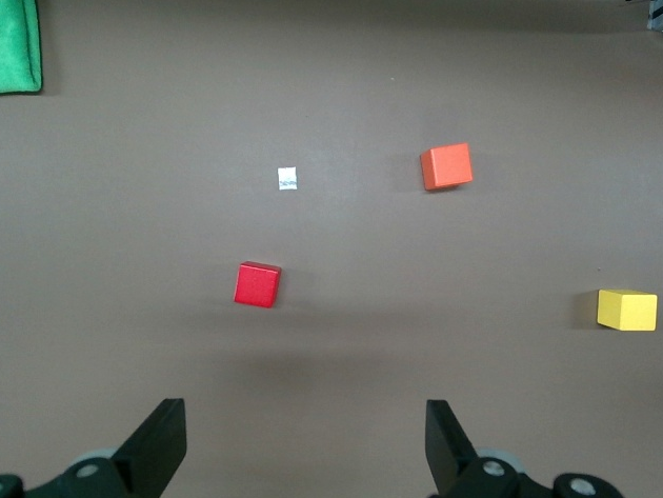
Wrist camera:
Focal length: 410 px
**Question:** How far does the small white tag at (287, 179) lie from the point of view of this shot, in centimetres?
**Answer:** Depth: 56cm.

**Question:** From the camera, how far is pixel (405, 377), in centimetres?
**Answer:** 58cm, roughly.

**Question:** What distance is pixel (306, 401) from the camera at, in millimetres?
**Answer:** Roughly 572mm from the viewpoint.

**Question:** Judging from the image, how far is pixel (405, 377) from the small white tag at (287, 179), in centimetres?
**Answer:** ~32cm

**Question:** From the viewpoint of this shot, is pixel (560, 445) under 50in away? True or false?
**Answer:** True.

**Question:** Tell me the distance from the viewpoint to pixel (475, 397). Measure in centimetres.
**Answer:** Somewhere near 58cm.

